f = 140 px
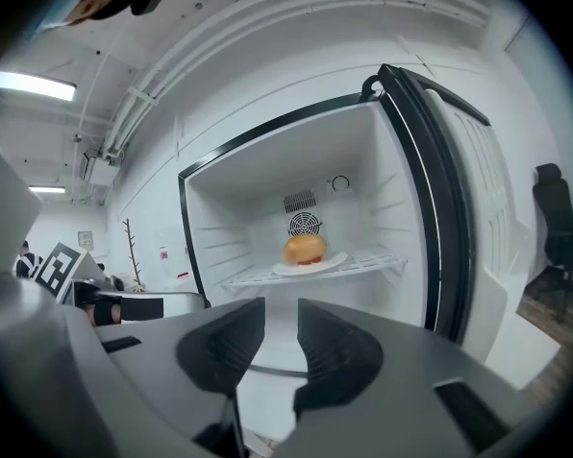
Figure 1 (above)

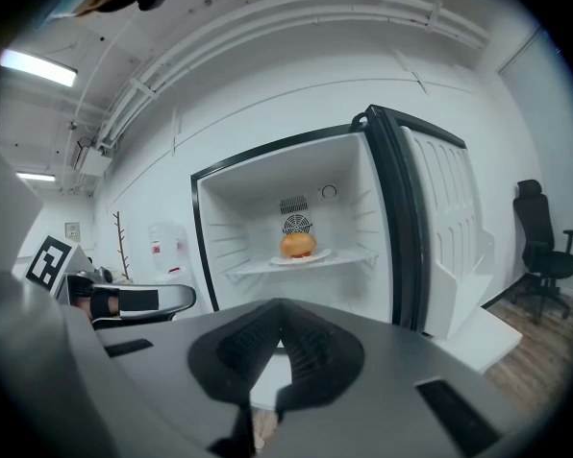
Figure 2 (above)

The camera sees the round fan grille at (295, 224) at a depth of 46.8 cm.
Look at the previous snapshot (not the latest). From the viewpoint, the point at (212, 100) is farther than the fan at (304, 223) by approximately 65.4 cm.
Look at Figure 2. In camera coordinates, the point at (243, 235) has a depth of 46.7 cm.
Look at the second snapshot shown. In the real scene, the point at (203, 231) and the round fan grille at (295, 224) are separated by 27.3 cm, point to point.
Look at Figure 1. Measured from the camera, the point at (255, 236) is 44.7 cm away.
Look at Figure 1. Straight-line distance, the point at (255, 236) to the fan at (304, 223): 16.2 cm.
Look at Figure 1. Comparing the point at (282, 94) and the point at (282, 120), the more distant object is the point at (282, 94).
